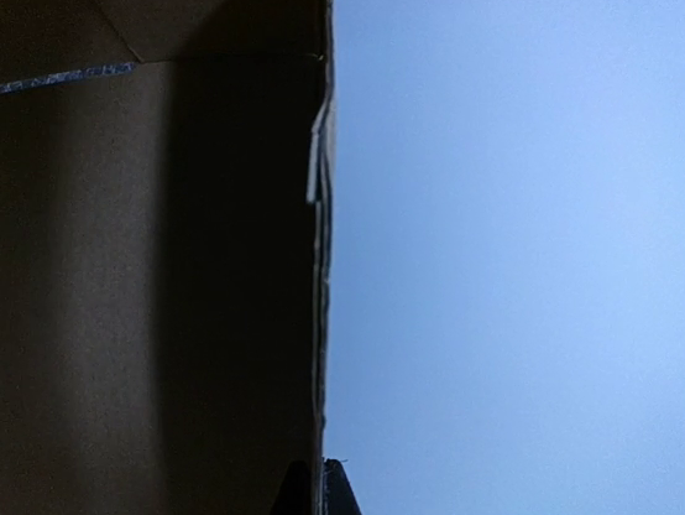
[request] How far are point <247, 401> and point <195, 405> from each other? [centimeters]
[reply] 1.5 centimeters
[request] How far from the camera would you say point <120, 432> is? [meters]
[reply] 0.106 meters
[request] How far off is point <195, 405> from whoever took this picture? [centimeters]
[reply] 10.9 centimeters
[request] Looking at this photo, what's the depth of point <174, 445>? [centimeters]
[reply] 10.8 centimeters
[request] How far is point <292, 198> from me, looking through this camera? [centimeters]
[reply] 11.1 centimeters
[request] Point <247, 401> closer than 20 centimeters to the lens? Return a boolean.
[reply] true
